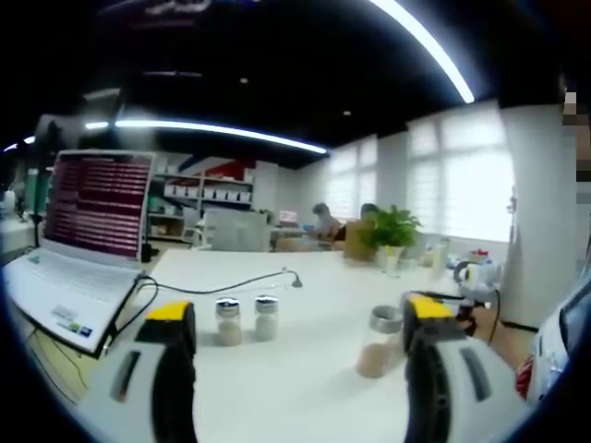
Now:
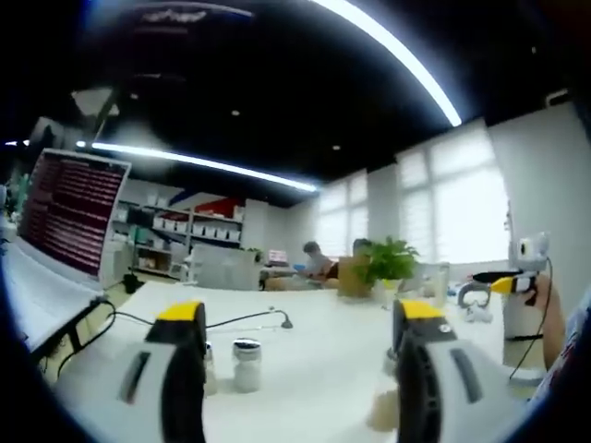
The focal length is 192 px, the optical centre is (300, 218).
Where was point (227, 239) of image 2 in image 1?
[238, 201]
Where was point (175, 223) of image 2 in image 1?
[186, 189]
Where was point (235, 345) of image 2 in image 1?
[256, 301]
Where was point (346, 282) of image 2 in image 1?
[352, 246]
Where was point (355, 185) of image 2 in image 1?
[366, 149]
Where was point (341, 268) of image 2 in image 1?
[348, 231]
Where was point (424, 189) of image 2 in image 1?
[433, 160]
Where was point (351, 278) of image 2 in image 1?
[356, 242]
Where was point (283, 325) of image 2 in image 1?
[293, 284]
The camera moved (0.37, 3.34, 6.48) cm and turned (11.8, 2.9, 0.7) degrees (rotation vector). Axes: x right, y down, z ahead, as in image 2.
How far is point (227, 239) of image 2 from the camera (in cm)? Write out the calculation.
Match in image 1: (238, 201)
Lens distortion: small
Corrected for the turn = (238, 201) rotated by (-11.8, -2.9, -0.7) degrees = (227, 242)
Disparity in y = 242 - 239 = 3 px, too small to triangulate
Depth by eye ≈ 485.7 cm
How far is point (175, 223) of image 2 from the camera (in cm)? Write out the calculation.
Match in image 1: (186, 189)
Lens distortion: too large to triangulate
Depth by eye ≈ 426.2 cm
